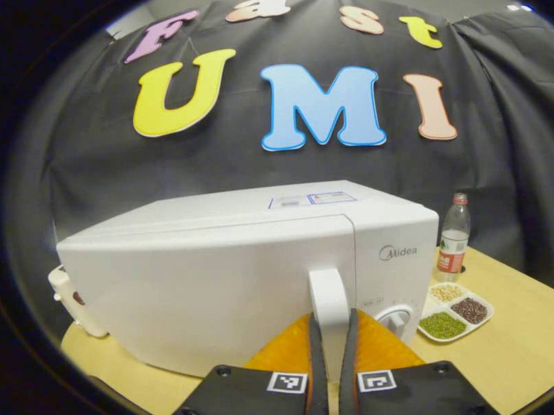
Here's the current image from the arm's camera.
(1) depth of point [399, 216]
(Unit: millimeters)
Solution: The depth is 148 mm.
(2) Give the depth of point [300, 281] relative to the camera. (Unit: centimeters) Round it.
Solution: Roughly 15 cm from the viewpoint.
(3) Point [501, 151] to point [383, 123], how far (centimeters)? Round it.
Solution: Close to 58 cm.
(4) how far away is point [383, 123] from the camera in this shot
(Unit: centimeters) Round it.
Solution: It's 56 cm away.
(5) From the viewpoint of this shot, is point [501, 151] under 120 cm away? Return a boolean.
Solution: true
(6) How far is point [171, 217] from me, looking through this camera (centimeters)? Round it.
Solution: The camera is 23 cm from point [171, 217].
